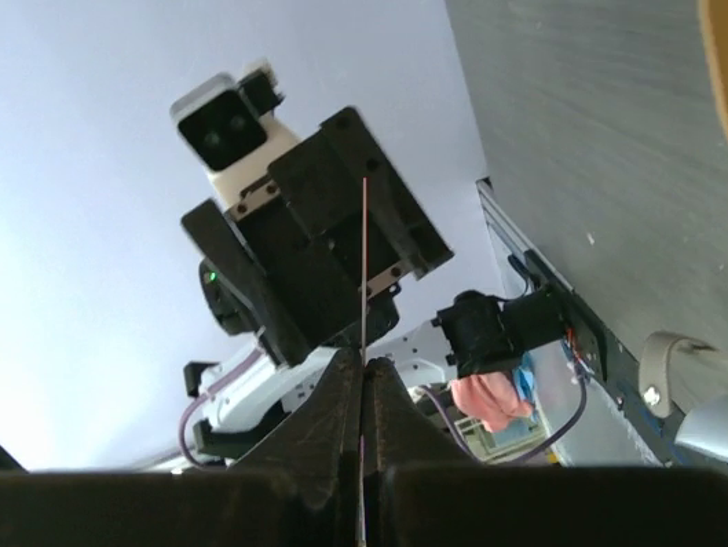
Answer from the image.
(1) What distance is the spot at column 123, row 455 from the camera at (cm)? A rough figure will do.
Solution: 108cm.
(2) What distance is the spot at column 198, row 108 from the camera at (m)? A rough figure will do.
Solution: 0.33m.
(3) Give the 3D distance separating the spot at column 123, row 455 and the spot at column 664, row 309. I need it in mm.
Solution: 969mm.
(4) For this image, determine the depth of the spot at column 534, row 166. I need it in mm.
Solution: 618mm.
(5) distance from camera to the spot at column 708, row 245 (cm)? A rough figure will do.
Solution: 34cm.
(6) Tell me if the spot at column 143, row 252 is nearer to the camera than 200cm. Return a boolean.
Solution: True
